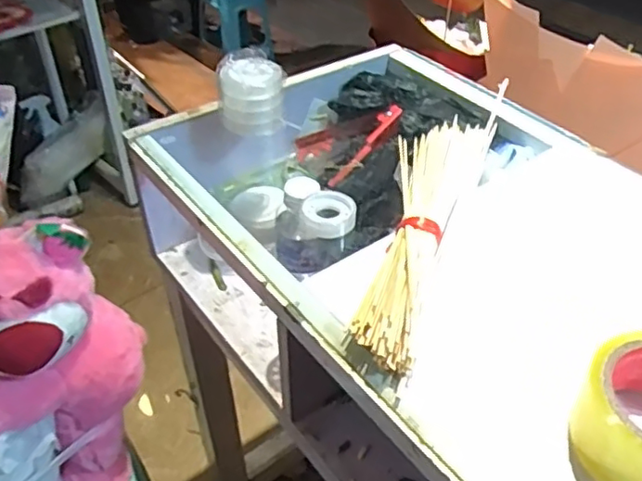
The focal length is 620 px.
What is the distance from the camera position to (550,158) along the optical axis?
0.669m

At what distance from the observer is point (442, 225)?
545mm

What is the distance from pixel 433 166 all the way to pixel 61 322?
13.86 inches

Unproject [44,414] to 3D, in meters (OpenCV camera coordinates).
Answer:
(-0.231, 0.146, 0.539)

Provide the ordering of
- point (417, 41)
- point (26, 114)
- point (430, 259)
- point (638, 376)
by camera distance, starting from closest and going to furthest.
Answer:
1. point (638, 376)
2. point (430, 259)
3. point (417, 41)
4. point (26, 114)

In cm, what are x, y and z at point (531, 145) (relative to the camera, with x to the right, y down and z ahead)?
(23.7, -10.7, 68.5)

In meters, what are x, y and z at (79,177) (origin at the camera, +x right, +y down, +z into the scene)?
(-0.661, -0.174, 1.752)

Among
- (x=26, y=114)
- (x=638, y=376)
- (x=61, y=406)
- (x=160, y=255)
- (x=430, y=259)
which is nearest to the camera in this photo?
(x=638, y=376)

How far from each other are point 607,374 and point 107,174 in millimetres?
1521

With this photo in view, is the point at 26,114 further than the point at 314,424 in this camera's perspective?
Yes

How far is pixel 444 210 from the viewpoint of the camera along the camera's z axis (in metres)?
0.562

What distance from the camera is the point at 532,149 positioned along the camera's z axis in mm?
681

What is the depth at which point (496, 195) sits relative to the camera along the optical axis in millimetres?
619

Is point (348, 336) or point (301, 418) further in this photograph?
point (301, 418)

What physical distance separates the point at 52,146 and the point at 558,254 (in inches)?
60.29

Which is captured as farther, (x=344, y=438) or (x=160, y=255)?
(x=160, y=255)

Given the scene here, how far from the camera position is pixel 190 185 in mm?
619

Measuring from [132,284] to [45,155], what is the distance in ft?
1.463

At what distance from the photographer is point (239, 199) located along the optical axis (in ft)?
2.547

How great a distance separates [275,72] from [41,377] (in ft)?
1.207

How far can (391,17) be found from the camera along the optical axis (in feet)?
4.760

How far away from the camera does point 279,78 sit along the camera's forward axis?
2.191 ft

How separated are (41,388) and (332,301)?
249 millimetres
